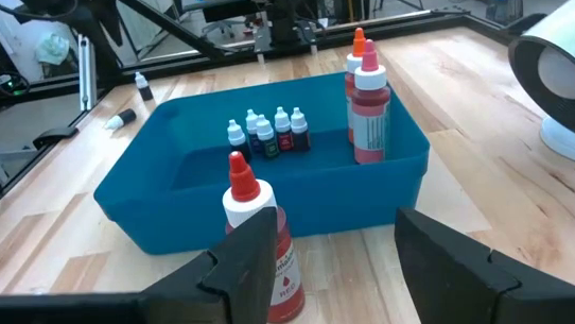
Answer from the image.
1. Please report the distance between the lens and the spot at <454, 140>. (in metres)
~0.360 m
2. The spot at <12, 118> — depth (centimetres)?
~65.5 cm
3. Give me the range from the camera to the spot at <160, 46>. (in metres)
~3.743 m
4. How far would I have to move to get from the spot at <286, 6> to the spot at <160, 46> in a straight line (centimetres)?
~352.3 cm
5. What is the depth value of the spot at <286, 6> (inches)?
~25.0 in
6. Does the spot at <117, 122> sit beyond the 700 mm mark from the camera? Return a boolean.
False
